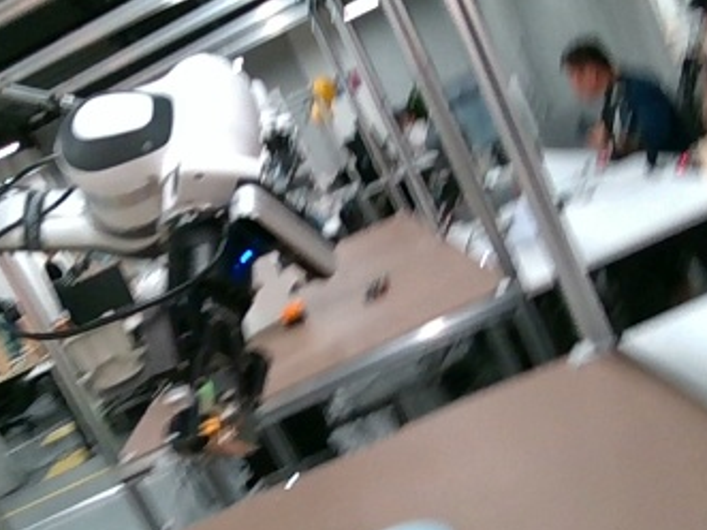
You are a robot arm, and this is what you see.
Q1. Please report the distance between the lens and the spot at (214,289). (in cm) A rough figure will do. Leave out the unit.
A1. 62

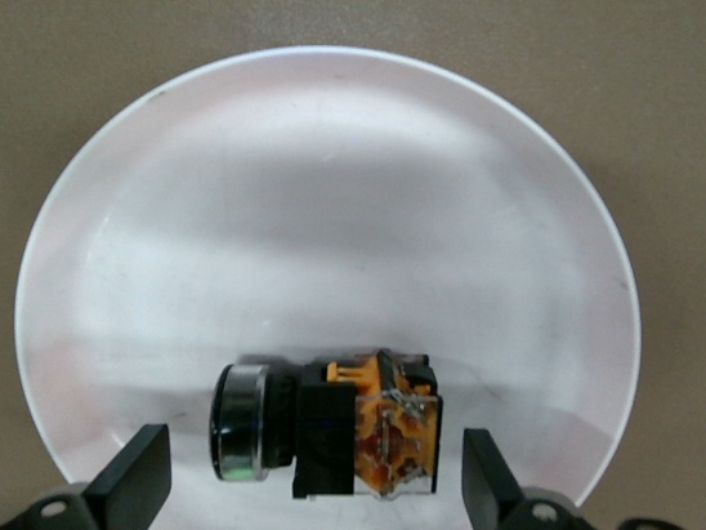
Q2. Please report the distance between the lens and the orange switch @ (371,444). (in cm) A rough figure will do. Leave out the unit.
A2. 15

